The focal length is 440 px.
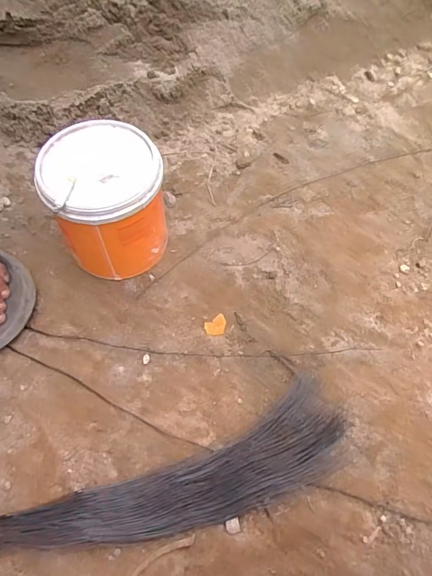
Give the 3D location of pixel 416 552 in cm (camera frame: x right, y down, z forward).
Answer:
(22.4, 29.5, 48.6)

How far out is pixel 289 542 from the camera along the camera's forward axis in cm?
48.6

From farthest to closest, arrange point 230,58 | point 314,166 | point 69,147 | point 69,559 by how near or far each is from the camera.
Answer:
point 230,58 > point 314,166 > point 69,147 > point 69,559

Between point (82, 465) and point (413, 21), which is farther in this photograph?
point (413, 21)

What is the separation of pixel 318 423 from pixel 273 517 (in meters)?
0.12

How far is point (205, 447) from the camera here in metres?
0.54

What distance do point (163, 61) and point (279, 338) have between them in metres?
0.62

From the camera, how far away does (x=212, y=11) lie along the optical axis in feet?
2.86

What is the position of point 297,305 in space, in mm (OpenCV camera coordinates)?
(122, 26, 654)

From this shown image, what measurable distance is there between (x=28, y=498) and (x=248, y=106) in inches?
30.11

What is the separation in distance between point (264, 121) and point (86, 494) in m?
0.71

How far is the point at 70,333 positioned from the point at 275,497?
1.141ft

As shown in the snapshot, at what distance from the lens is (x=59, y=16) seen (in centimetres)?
86.5

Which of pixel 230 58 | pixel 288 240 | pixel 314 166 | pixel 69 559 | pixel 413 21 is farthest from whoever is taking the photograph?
pixel 413 21

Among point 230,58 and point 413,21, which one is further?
point 413,21

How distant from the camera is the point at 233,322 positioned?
636 mm

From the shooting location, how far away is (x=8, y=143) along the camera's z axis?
2.685 feet

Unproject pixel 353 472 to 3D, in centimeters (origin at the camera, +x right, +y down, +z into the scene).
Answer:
(16.3, 21.9, 51.8)

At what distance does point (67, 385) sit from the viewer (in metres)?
0.58

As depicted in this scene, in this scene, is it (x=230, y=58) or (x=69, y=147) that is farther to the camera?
(x=230, y=58)

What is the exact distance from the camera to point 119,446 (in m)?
0.53

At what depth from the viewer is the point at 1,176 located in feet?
2.58

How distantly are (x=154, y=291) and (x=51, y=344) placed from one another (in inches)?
6.45
